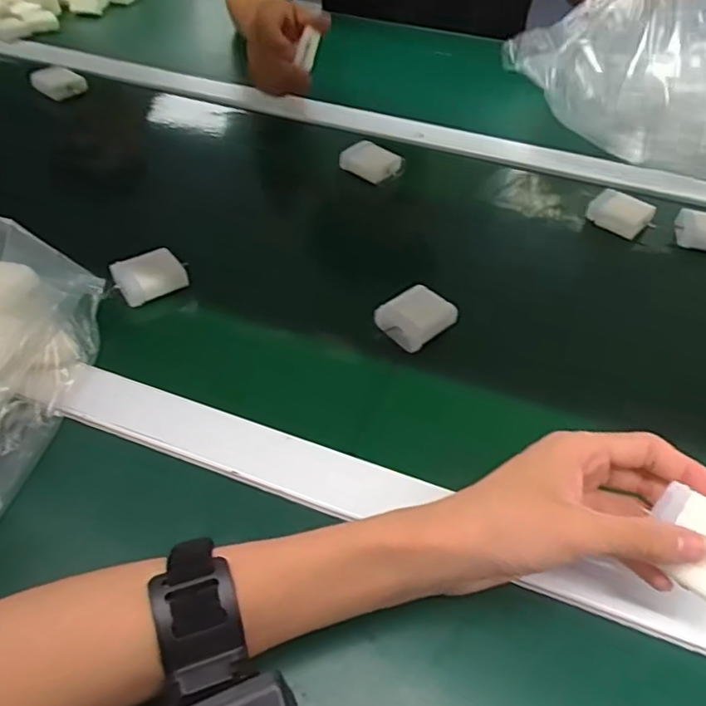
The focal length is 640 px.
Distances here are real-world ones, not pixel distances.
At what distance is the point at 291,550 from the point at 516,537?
104 mm

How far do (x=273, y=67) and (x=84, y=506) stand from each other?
47.2 cm

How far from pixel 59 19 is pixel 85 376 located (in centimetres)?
66.0

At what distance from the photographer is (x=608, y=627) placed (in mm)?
327

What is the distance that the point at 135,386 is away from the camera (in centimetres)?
48.2

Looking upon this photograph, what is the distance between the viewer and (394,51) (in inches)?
34.10

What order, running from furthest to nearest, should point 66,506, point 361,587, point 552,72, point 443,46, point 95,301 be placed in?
point 443,46 > point 552,72 > point 95,301 > point 66,506 > point 361,587

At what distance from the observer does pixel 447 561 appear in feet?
0.99

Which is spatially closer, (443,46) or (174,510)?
(174,510)

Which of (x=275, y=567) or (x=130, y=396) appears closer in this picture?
(x=275, y=567)

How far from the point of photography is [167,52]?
0.99 meters

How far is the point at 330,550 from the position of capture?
293mm

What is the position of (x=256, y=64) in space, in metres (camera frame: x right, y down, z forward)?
(-0.099, -0.296, 0.661)

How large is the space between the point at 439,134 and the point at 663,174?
227 mm

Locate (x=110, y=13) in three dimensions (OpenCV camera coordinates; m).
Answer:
(-0.337, -0.471, 0.895)

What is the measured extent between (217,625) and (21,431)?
0.649ft

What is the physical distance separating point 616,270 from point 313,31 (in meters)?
0.73

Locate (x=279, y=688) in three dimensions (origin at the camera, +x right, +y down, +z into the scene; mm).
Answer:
(-31, 143, 274)

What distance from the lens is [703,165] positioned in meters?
0.62

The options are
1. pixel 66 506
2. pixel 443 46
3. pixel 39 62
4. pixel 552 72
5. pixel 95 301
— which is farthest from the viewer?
pixel 443 46

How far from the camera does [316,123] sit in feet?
2.42

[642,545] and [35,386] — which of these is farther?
[35,386]

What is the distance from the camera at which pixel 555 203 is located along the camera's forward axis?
0.74m
